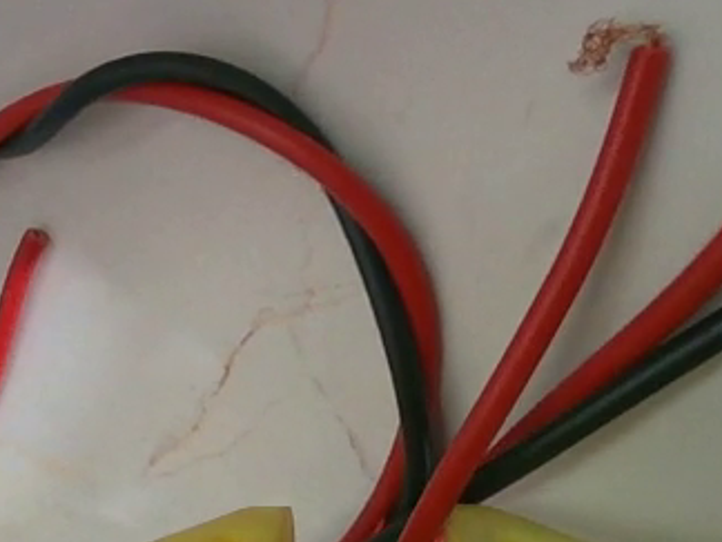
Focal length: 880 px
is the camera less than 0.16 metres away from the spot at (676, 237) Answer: yep
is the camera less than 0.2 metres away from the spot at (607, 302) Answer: yep
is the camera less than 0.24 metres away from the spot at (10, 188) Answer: yep
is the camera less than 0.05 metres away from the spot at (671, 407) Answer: nope
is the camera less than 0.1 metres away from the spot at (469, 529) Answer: yep
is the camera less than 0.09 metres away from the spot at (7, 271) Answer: nope
